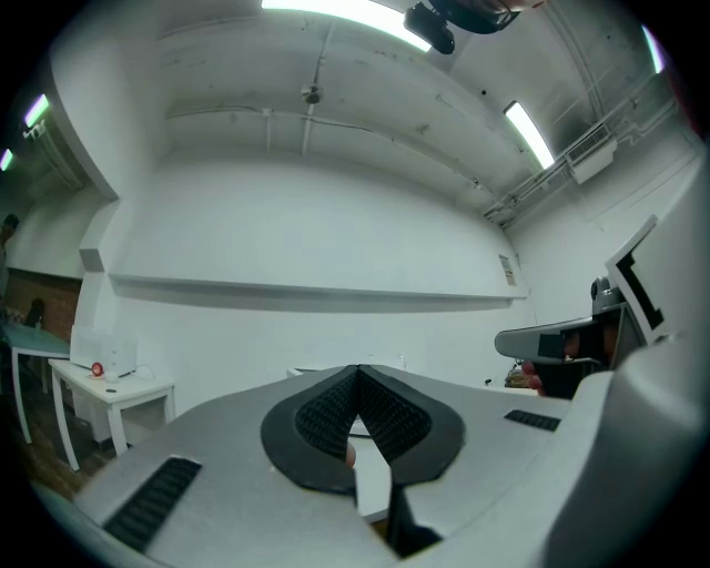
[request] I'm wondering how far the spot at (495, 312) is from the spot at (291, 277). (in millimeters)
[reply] 2583 millimeters
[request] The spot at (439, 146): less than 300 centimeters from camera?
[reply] yep
